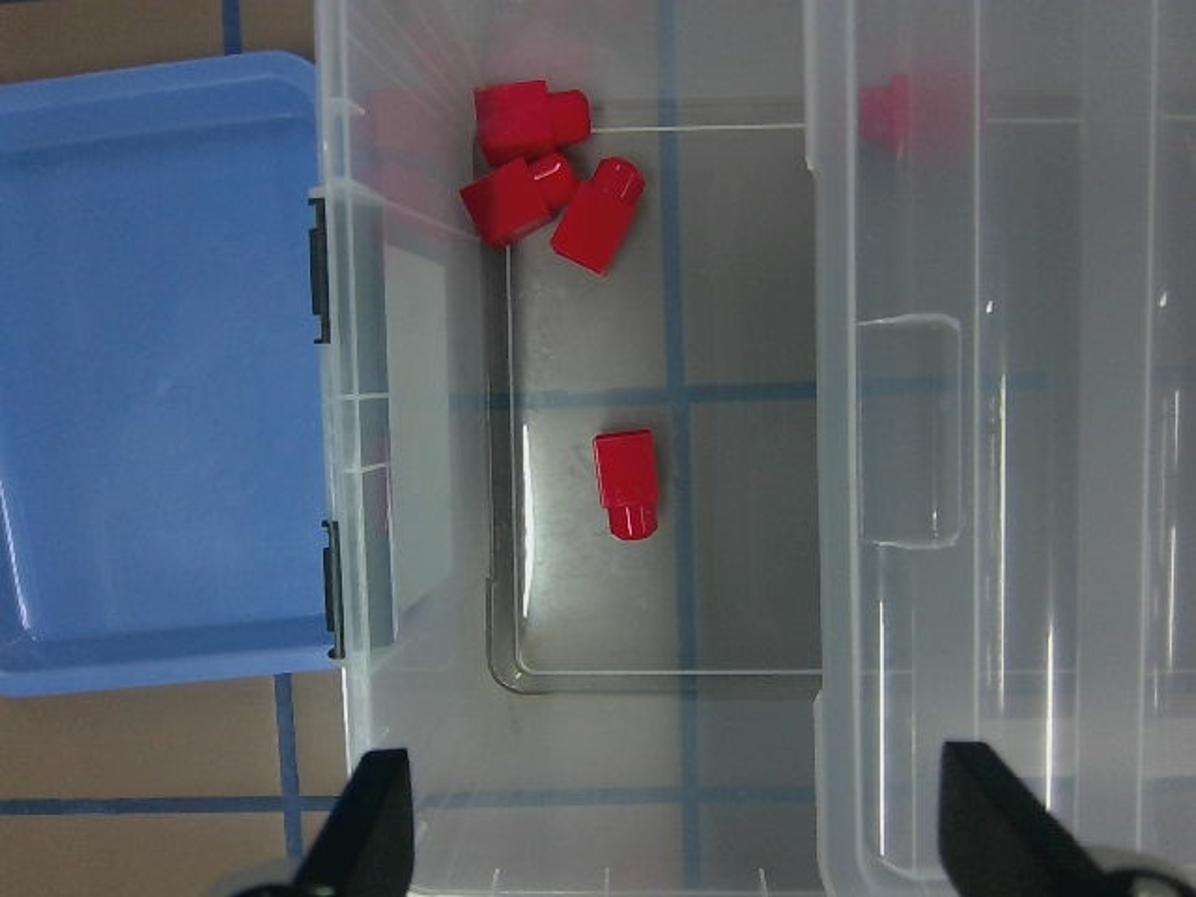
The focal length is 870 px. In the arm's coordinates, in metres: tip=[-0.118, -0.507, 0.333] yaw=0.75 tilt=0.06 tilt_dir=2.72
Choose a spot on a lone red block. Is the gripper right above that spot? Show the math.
Lone red block: pixel (628, 481)
Going straight down, the gripper lands at: (644, 527)
Offset right in the image: about -0.008 m
Offset up in the image: about 0.025 m
Image right, in the arm's axes = (cos(yaw), sin(yaw)) = (cos(0.75), sin(0.75)) = (0.732, 0.682)
Image up, in the arm's axes = (-sin(yaw), cos(yaw)) = (-0.682, 0.732)
Move = offset right * image right + offset up * image up = -0.008 * (0.732, 0.682) + 0.025 * (-0.682, 0.732) = (-0.023, 0.013) m
Goal = tip + move = (-0.118, -0.507) + (-0.023, 0.013) = (-0.141, -0.494) m
Length of the move = sqrt((-0.023)^2 + 0.013^2) = 0.026 m
Lined up (within 0.02 m)? 0.026 >= 0.02, so no
